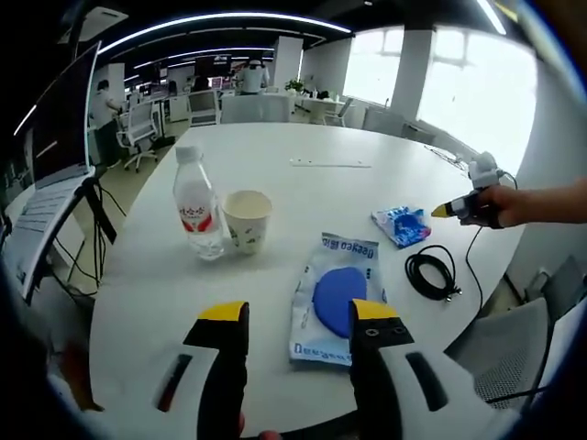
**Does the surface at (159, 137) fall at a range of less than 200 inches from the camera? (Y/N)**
Y

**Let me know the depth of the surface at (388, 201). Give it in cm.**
Approx. 48.1 centimetres

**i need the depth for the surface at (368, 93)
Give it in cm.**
Approx. 323.2 centimetres

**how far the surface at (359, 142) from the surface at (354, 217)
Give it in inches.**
Approx. 26.1 inches

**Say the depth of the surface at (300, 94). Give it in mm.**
Approx. 3007 millimetres

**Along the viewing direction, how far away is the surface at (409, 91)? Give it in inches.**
Approx. 87.3 inches

